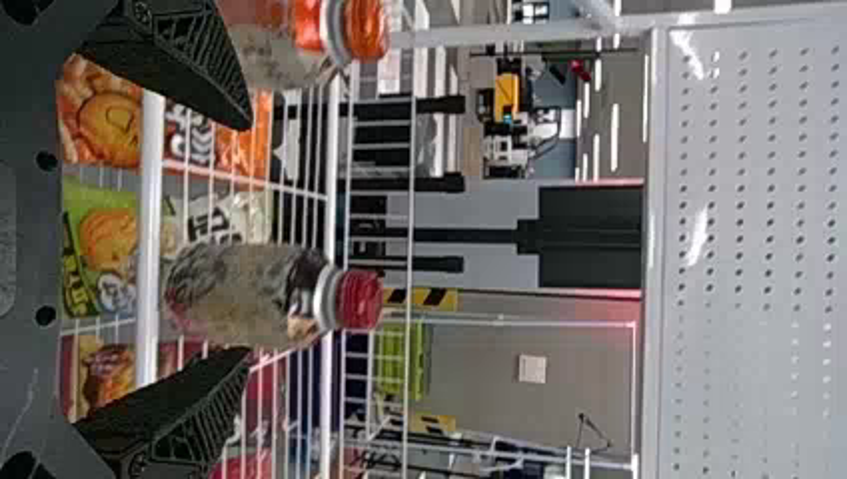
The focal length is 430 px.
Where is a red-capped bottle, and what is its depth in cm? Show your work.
Position in the image: (254, 296)
Opposite edges: (164, 293), (382, 302)
Size in pixels = √((382 − 164)² + (302 − 293)²) = 218 px
Real size ≈ 13.2 cm
Depth = focal length × real size / size in pixels = 430 × 13.2 / 218 = 26.0 cm
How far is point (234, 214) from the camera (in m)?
0.505
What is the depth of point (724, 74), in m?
0.411
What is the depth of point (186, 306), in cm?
25.7
